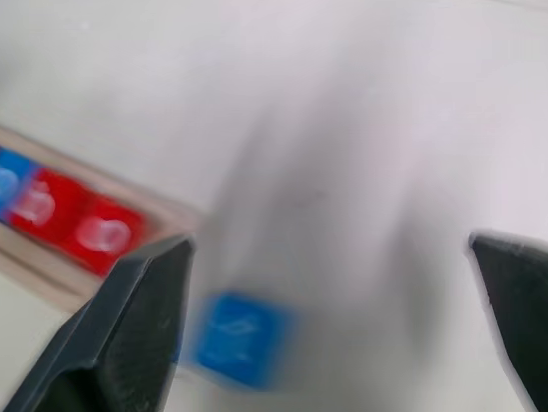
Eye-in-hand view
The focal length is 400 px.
Q1. What's the camera's distance to the blue block at 240,340 (cm)? A rough figure will do. Write numbers in words.
A1. Fourteen centimetres.

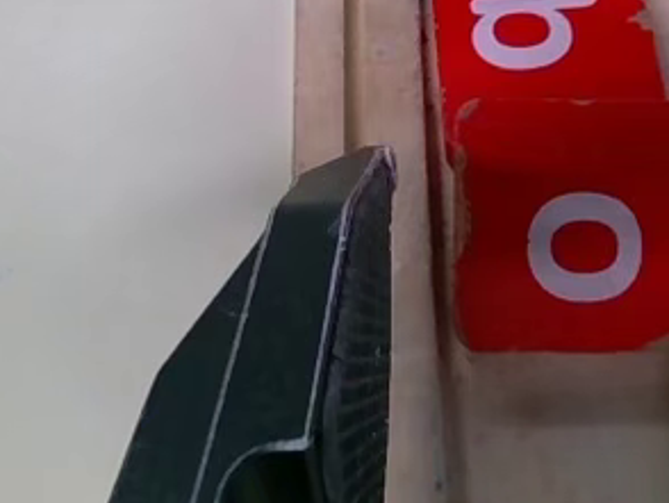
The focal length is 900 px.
Q2. What's the camera's distance to the point at 579,121 (cm)? A rough figure will do. Write numbers in words.
A2. Ten centimetres.

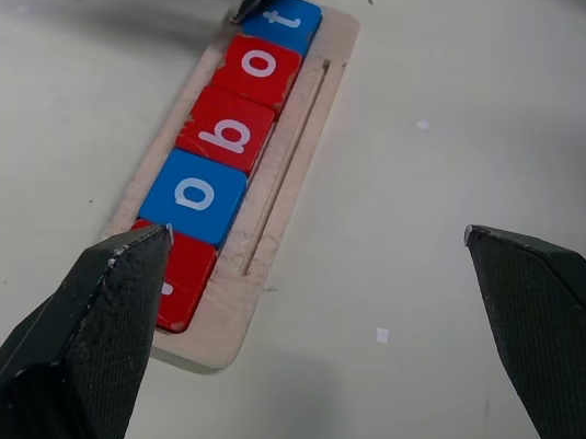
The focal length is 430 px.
Q3. What's the camera's distance to the wooden tray at 293,140 (cm)? A rough figure will do. Write numbers in words.
A3. Eighteen centimetres.

